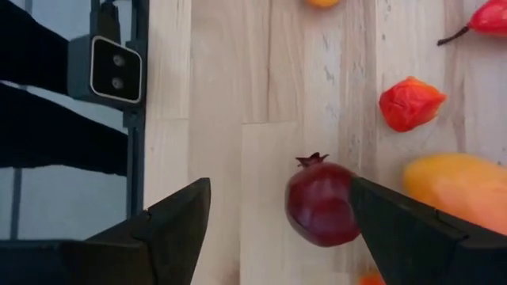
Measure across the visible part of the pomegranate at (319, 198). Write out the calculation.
True span ≈ 5.7 cm
Opposite edges: (314, 154), (326, 246)
Apparent span = √((326 - 314)² + (246 - 154)²) = 93 px
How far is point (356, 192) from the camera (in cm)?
10.1
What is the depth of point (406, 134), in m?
0.16
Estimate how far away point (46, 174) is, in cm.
135.2
